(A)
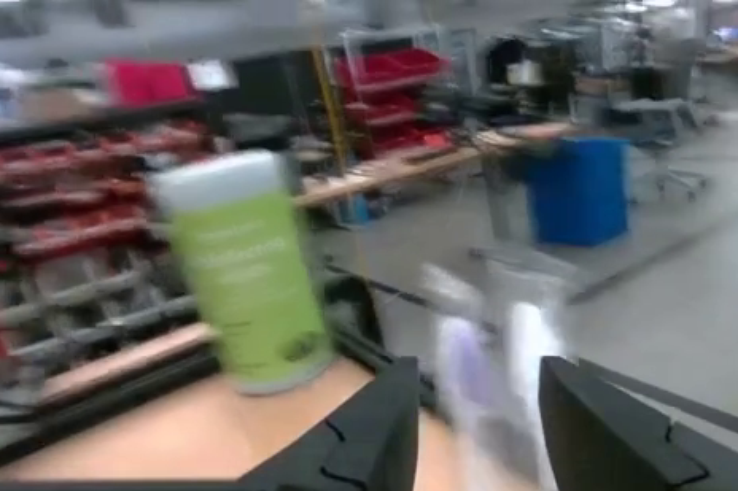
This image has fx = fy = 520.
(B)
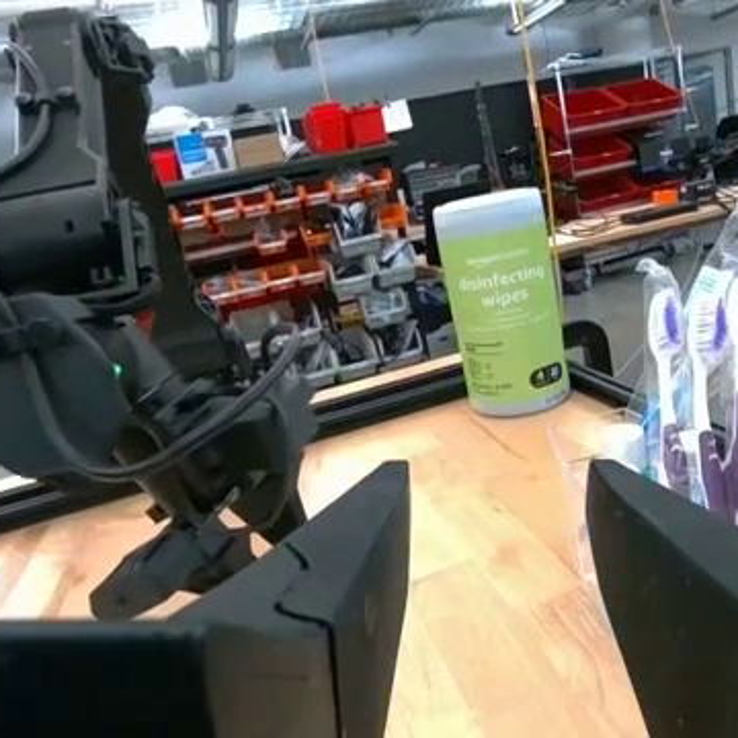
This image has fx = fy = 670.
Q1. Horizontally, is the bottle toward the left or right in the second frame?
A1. right

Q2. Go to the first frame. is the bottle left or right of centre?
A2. left

